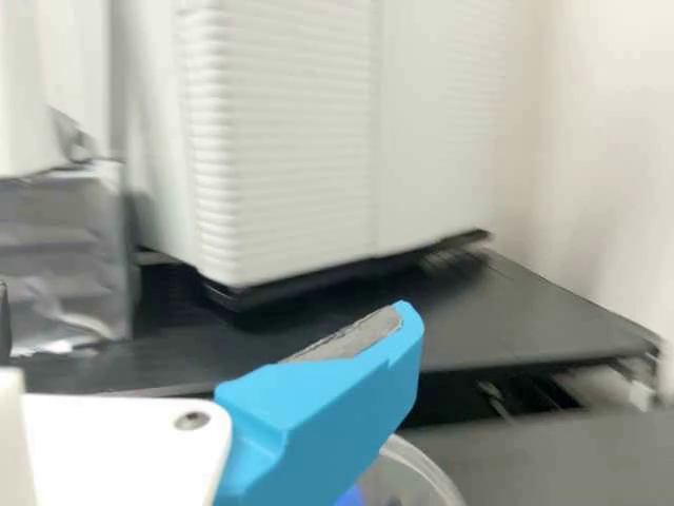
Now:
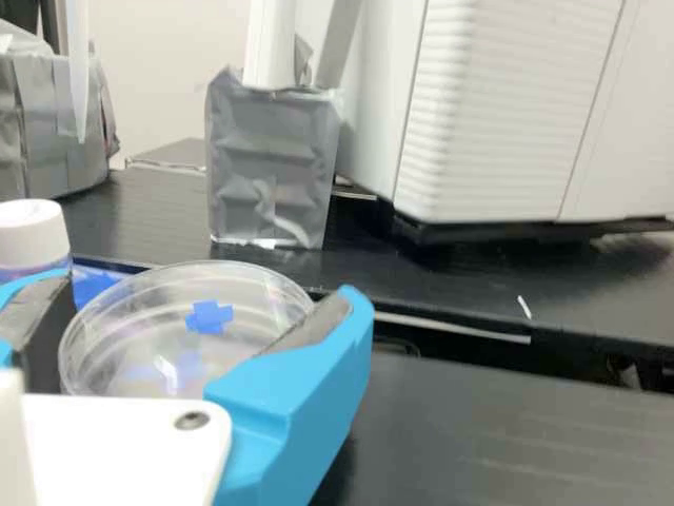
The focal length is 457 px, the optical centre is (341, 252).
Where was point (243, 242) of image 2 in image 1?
[29, 352]
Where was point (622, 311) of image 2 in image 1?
[439, 336]
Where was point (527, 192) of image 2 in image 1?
[335, 235]
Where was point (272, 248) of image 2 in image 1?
[68, 350]
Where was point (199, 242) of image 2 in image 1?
out of view
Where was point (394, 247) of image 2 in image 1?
[219, 314]
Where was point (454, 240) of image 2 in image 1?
[273, 298]
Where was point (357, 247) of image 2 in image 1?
[175, 324]
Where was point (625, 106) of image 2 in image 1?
[407, 141]
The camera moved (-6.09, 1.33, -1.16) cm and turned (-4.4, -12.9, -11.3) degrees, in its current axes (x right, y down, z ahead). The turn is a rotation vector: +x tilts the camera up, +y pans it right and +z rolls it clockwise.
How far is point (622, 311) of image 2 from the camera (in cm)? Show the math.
Match in image 1: (439, 336)
Lens distortion: small
Corrected for the turn = (439, 336) rotated by (4.4, 12.9, 11.3) degrees = (535, 334)
Disparity in x = 535 − 622 = -87 px
Pixels from centre = 535 − 341 = 194 px
Depth = (focal length × move right − pixels from centre × move ahead) / disparity = (457 × (-6.09) − 194 × (-1.16)) / (-87) = (-2783.13 − (-225.04)) / (-87) = -2558.09 / (-87) = 29.4 cm
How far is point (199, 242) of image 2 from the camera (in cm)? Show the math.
Match in image 1: out of view, so can't triangulate
Depth ≈ 34.9 cm
